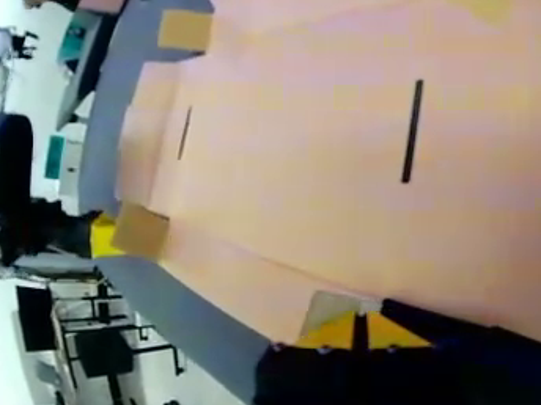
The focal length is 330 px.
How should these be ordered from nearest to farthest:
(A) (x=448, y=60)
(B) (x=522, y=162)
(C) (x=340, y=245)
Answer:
(B) (x=522, y=162) → (A) (x=448, y=60) → (C) (x=340, y=245)

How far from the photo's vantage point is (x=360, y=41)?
0.142 meters

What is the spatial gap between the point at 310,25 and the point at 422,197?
0.393 ft

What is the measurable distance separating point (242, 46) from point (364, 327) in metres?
0.200

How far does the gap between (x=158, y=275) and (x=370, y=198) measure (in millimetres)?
219

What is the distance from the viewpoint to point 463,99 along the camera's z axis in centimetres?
10.4

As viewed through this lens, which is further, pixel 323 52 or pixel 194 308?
pixel 194 308

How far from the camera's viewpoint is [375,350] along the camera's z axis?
7.4 cm

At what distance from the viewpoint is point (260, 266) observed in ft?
0.577

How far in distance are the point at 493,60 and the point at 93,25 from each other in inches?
62.85

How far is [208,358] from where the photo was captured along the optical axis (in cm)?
21.8

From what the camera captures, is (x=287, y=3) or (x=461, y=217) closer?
(x=461, y=217)

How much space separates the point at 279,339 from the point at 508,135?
138 mm

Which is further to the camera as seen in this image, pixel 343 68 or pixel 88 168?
pixel 88 168

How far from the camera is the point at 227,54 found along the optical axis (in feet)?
0.756

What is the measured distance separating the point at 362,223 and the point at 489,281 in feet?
0.188

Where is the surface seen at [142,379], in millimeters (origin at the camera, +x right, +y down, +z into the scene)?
(-1199, 1489, 2412)

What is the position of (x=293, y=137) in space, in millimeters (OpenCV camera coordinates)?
(11, -33, 168)

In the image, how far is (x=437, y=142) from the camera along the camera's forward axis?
0.111 meters

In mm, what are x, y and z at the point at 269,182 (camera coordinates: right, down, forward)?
(0, -10, 177)

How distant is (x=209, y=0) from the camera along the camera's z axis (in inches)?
11.10

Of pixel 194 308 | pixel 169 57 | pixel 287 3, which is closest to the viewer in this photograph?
pixel 287 3

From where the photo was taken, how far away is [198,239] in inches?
8.79
